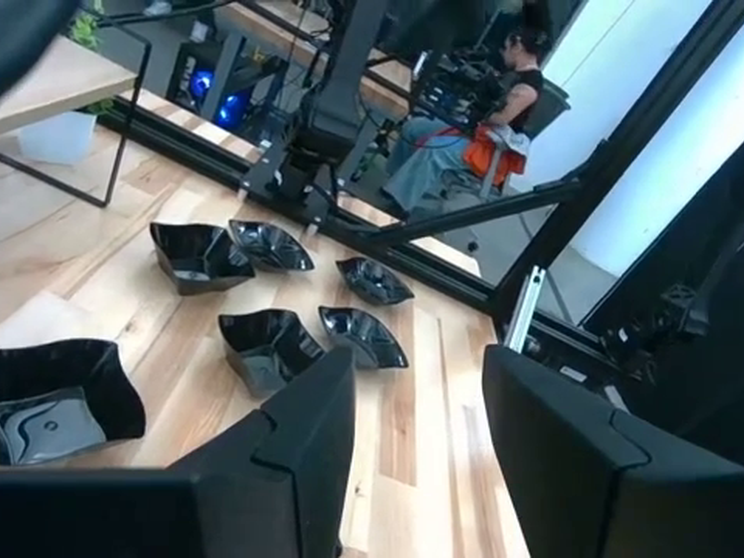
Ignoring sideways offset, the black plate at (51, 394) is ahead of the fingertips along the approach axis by 191 mm.
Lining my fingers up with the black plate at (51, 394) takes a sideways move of 228 mm left.
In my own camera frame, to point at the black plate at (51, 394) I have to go down.
